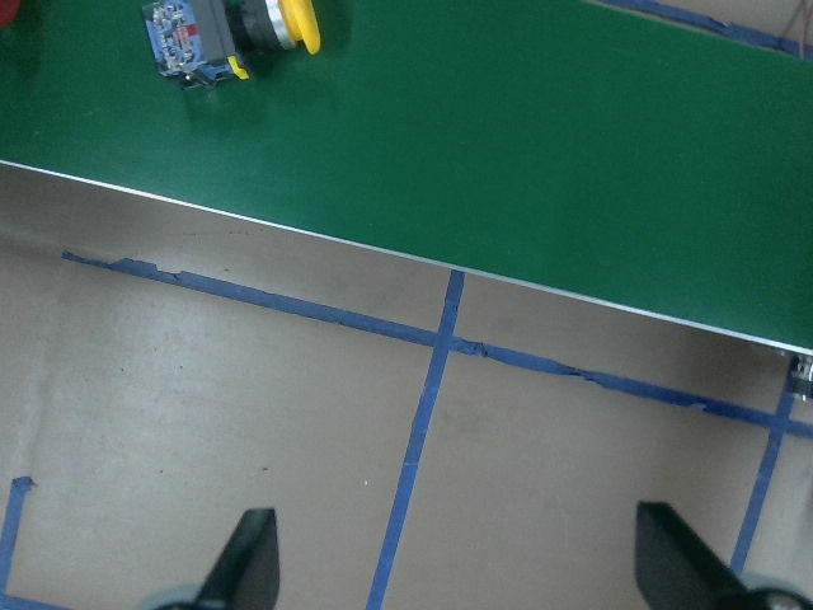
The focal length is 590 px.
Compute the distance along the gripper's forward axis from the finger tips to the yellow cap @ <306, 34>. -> around 0.158 m
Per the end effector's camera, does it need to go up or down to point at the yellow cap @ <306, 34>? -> up
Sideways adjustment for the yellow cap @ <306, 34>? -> 0.064 m to the left
